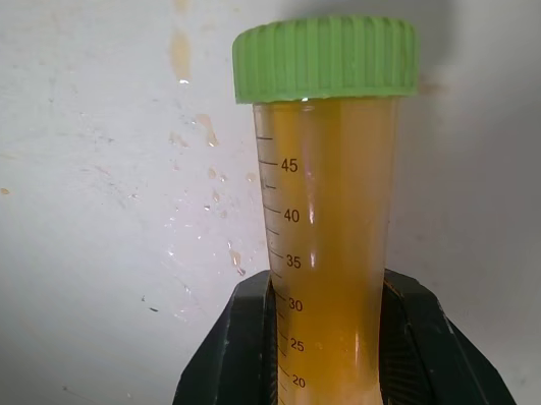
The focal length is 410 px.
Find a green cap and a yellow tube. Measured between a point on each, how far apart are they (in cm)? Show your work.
Green cap: at (343, 55), depth ≈ 6.1 cm
Yellow tube: at (325, 150), depth ≈ 6.8 cm
Gap across the image ≈ 1.3 cm
Depth gap = 6.8 − 6.1 = 0.7 cm
Total distance = √(gap across the image² + depth gap²) = √(1.3² + 0.7²) = 1.5 cm
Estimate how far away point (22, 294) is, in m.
0.123
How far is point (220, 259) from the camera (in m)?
0.112
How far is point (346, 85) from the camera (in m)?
0.063
